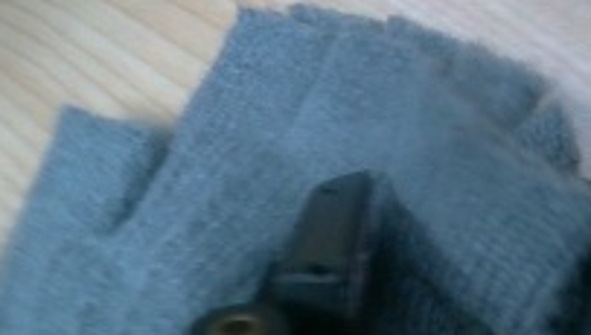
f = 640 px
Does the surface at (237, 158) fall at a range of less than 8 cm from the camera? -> no
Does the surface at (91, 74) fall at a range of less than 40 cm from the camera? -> yes
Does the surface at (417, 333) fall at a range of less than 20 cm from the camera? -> yes
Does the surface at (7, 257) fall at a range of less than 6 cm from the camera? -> no
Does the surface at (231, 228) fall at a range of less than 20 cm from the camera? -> yes
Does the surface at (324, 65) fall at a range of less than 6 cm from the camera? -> no
